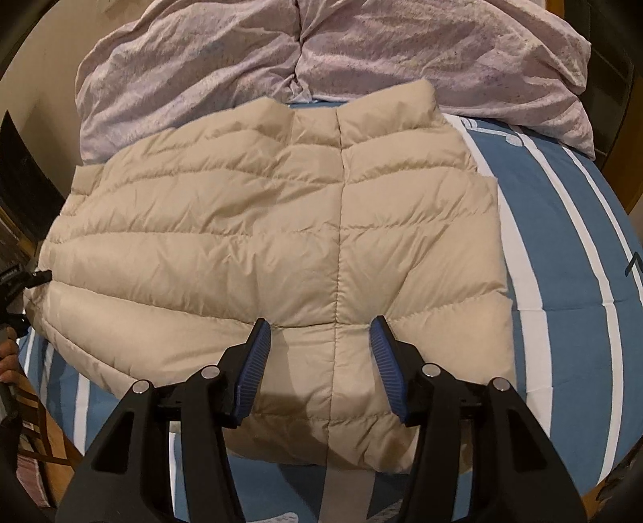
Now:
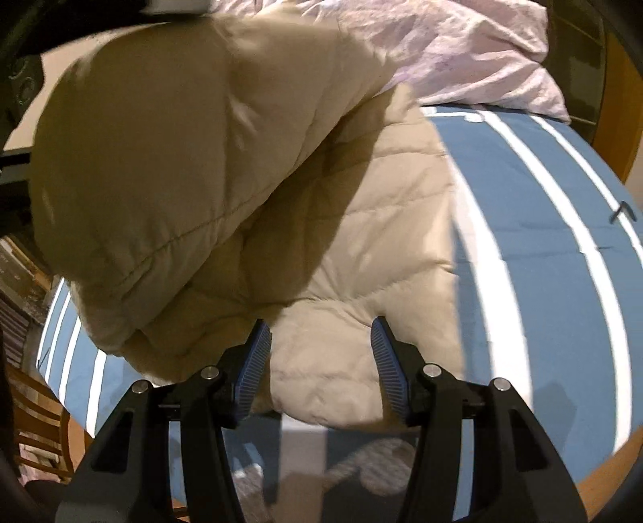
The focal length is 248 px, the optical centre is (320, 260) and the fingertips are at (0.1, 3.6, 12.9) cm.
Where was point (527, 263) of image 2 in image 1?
[561, 314]
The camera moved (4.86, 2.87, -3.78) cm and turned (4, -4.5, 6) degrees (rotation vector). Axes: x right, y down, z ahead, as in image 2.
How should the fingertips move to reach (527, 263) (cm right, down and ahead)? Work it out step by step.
Same point in image 1: (561, 314)
Lens distortion: too large to triangulate
Depth by eye ≈ 14.6 cm
Right of the camera ≈ 16.5 cm
Down from the camera ≈ 0.2 cm
Offset = (right, down, depth) − fingertips = (16.5, 0.2, 14.6) − (0.1, 3.6, 12.9) = (16.4, -3.4, 1.7) cm
Is that point where the fingertips would close? no
